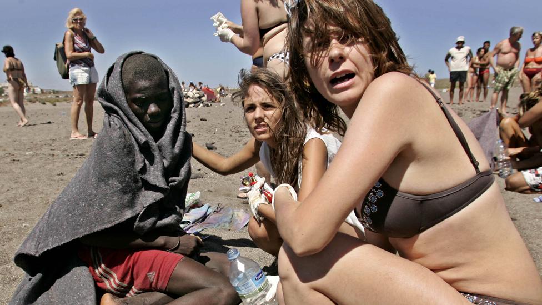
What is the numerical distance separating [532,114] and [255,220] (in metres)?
3.35

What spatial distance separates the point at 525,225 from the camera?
11.2 ft

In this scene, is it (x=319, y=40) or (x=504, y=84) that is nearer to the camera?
(x=319, y=40)

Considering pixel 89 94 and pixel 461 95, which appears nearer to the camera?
pixel 89 94

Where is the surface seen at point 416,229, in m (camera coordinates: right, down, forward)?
(0.56, 0.30, 1.55)

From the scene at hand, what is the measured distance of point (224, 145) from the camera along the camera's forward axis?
271 inches

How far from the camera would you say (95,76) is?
7008 millimetres

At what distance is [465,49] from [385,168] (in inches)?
506

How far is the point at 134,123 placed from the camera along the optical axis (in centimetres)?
235

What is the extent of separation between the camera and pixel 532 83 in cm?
795

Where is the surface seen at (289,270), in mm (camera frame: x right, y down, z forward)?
(77, 505, 1729)

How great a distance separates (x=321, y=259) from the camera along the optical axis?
165cm

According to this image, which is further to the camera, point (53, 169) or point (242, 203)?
point (53, 169)

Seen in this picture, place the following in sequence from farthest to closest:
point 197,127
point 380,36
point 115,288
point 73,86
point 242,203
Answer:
1. point 197,127
2. point 73,86
3. point 242,203
4. point 115,288
5. point 380,36

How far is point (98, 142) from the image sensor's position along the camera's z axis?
230 cm

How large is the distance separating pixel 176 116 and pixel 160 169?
35 cm

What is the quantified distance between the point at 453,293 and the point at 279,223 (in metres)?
0.71

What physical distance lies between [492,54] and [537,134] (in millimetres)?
6951

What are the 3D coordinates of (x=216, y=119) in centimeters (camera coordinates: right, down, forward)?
(-152, -91, 1119)

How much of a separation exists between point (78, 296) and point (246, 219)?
69.3 inches

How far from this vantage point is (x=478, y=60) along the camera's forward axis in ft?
46.2

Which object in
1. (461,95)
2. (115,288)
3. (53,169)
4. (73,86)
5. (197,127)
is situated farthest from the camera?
(461,95)

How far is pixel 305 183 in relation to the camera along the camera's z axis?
88.0 inches
